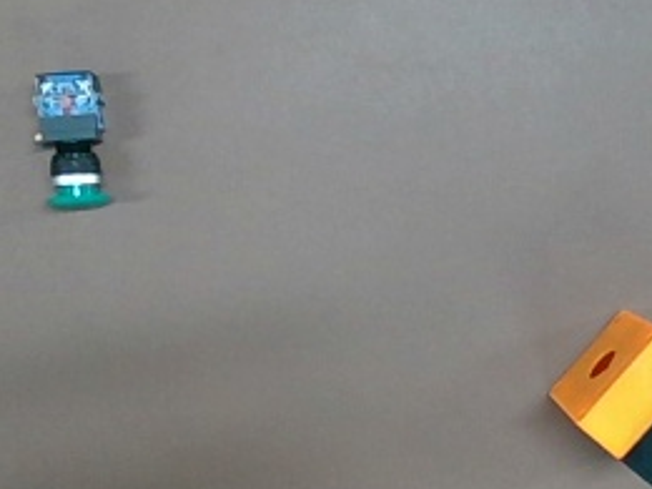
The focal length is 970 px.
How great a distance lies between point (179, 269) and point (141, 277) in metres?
0.024

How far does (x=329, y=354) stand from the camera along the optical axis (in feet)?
1.997

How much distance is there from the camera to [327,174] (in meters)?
0.598

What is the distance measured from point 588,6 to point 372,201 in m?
0.172

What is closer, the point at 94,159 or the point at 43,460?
the point at 94,159

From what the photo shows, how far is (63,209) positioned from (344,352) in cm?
19.4

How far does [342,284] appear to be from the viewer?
1.983ft

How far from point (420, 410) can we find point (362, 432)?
3.9 centimetres

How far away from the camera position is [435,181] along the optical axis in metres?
0.599

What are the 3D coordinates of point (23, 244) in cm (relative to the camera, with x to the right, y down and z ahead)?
(-18.7, 0.1, 60.1)

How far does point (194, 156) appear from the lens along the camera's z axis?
0.596 metres

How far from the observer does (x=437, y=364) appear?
2.001ft

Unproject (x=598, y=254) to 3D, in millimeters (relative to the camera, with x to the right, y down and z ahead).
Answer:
(168, 7, 603)

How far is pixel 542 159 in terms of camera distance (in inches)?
23.52

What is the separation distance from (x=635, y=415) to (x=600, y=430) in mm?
21

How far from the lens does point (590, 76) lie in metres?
0.592

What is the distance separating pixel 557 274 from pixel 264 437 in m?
0.211

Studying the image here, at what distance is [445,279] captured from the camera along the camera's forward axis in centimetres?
60.4

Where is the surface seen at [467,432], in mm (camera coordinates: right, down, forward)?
(90, 121, 614)
